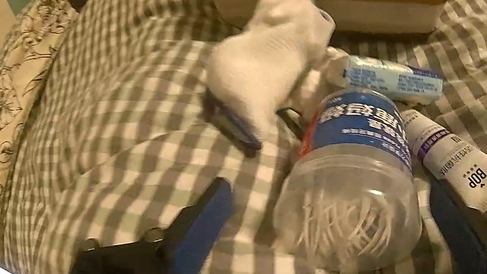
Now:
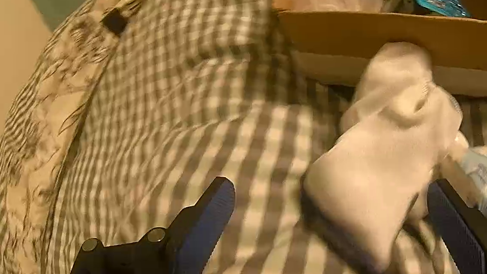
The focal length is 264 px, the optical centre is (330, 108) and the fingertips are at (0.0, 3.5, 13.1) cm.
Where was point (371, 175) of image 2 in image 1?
[248, 61]
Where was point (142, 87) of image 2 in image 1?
[97, 46]
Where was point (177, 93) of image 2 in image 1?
[123, 45]
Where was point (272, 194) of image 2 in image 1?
[183, 94]
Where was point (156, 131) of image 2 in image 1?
[105, 77]
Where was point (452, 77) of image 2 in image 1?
[341, 11]
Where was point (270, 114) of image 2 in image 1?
[191, 44]
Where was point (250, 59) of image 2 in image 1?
[184, 13]
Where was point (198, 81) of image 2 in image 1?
[141, 31]
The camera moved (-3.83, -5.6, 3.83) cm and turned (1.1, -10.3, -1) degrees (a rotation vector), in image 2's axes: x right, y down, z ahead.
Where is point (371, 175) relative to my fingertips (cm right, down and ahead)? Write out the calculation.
Match in image 1: (248, 61)
Lens distortion: small
With the camera's turn undone = (248, 61) rotated by (-1.1, 10.3, 1) degrees = (299, 67)
Parallax in y = 67 − 175 = -108 px
Pixels from centre = 67 − 108 = -41 px
Depth = (focal length × move down − pixels from centre × move ahead) / parallax = (264 × (-5.6) − (-41) × 3.83) / (-108) = (-1478.4 − (-157.03)) / (-108) = -1321.37 / (-108) = 12.2 cm
Right of the camera = (x − centre x) × depth / focal length = (371 − 330) × 12.2 / 264 = 1.9 cm
Down from the camera = (y − centre y) × depth / focal length = (175 − 108) × 12.2 / 264 = 3.1 cm
Offset = (right, down, depth) − fingertips = (1.9, 3.1, 12.2) − (0.0, 3.5, 13.1) = (1.9, -0.4, -0.9) cm
Would closing now pinch that exact spot? yes
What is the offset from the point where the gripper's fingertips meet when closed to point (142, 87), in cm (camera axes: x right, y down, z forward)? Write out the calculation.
Match in image 1: (97, 46)
Lens distortion: too large to triangulate
Depth by eye ≈ 24.9 cm
Right of the camera ≈ -21.7 cm
Down from the camera ≈ -2.4 cm
Offset = (right, down, depth) − fingertips = (-21.7, -2.4, 24.9) − (0.0, 3.5, 13.1) = (-21.7, -5.9, 11.8) cm
Would closing now pinch that exact spot? no
